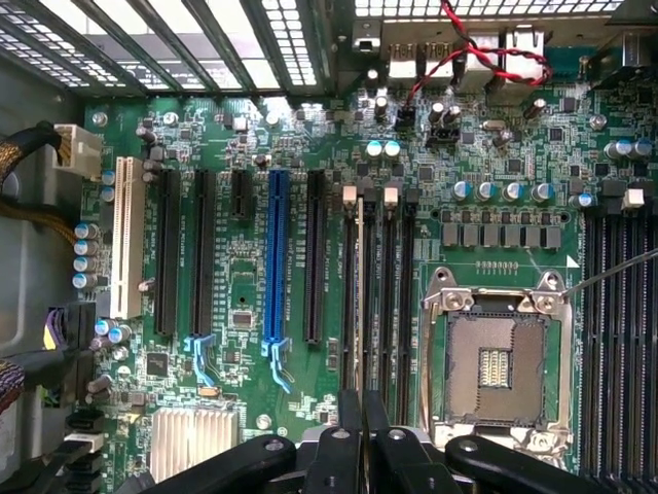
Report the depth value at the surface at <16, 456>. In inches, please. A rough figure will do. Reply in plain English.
Approximately 8 inches.
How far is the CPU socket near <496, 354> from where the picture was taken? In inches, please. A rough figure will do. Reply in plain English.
The CPU socket near <496, 354> sits about 8 inches away.
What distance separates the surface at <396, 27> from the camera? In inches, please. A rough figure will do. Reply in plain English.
Somewhere near 7 inches.
